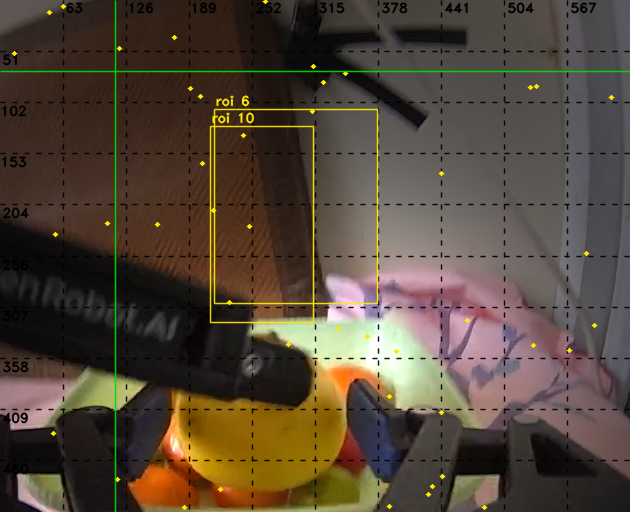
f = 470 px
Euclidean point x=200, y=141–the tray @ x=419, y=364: 0.25 metres.
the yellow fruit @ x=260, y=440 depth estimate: 0.14 metres.
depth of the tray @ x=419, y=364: 0.23 metres.
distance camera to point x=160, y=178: 0.37 metres.
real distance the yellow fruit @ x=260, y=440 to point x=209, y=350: 0.07 metres.
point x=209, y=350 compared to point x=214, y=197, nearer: Point x=209, y=350.
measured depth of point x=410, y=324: 0.37 metres.
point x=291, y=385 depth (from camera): 0.14 metres.
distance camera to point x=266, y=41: 0.36 metres.
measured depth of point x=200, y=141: 0.37 metres.
